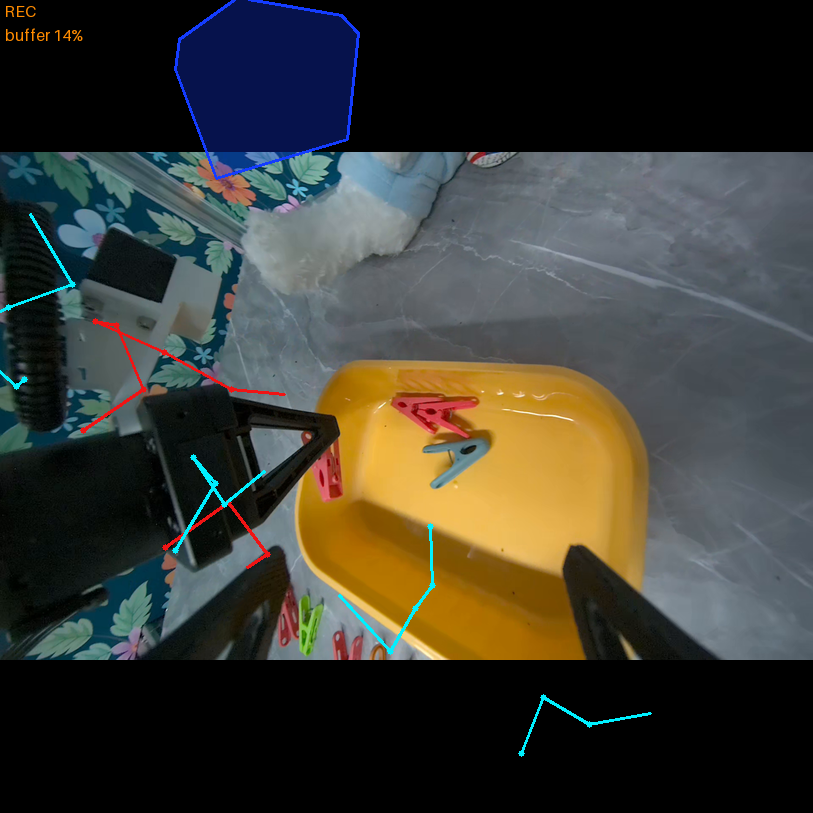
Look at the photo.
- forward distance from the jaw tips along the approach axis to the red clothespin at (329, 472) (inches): 5
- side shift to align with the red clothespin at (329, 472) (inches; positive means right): -3
